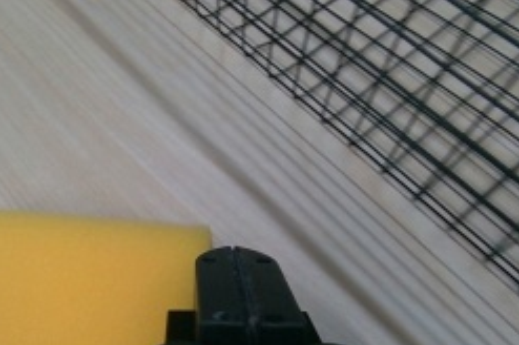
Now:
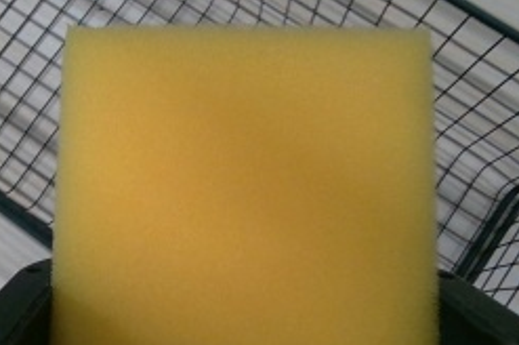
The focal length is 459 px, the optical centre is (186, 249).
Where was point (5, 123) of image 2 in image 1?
[341, 59]
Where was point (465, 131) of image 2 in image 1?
out of view
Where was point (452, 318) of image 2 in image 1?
on the gripper
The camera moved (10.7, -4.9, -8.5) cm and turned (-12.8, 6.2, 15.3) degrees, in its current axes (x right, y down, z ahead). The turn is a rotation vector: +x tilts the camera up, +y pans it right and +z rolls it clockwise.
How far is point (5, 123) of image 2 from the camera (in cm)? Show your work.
In image 1: (341, 59)
Lens distortion: small
Without the rotation = (341, 59) rotated by (12.8, -6.2, -15.3) degrees = (230, -101)
Disparity in x = 230 − 5 = 225 px
Pixels from centre = 230 − 186 = 44 px
Depth = (focal length × move right − pixels from centre × move ahead) ÷ disparity = (459 × 10.7 − 44 × (-8.5)) ÷ 225 = (4911.3 − (-374)) ÷ 225 = 5285.3 ÷ 225 = 23.5 cm
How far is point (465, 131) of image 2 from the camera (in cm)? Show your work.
In image 1: out of view, so can't triangulate
Depth ≈ 22.2 cm
